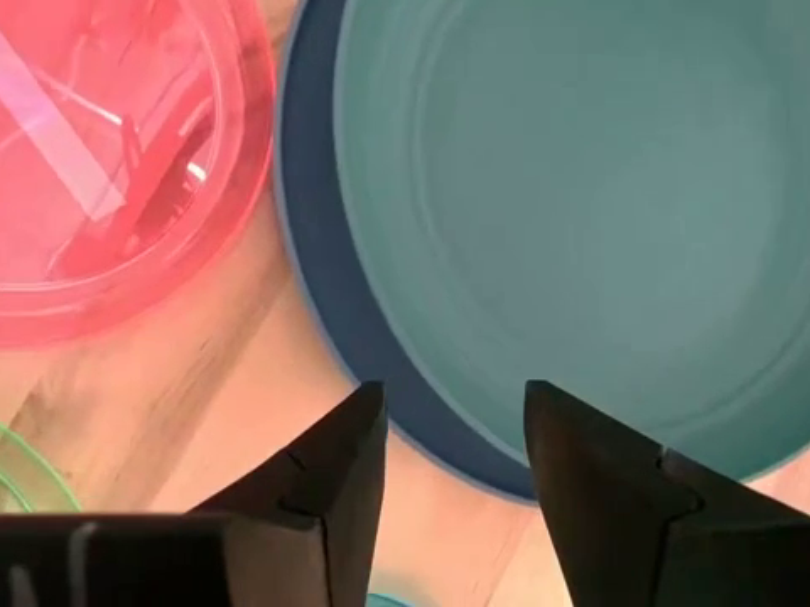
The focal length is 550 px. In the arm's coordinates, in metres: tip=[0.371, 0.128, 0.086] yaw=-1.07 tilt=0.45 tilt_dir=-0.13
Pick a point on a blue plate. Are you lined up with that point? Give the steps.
Blue plate: pixel (321, 307)
Spot straight below the gripper: (384, 364)
Error right in the image ≈ -0.020 m
Error up in the image ≈ 0.018 m
Image right, in the arm's axes = (cos(yaw), sin(yaw)) = (cos(-1.07), sin(-1.07)) = (0.480, -0.877)
Image up, in the arm's axes = (-sin(yaw), cos(yaw)) = (0.877, 0.480)
Move = error right × image right + error up × image up = -0.020 × (0.480, -0.877) + 0.018 × (0.877, 0.480) = (0.006, 0.026) m
Target = tip + move = (0.371, 0.128) + (0.006, 0.026) = (0.377, 0.154) m
Distance to move = √(0.006² + 0.026²) = 0.027 m
Lined up (within 0.02 m)? 0.027 ≥ 0.02, so no
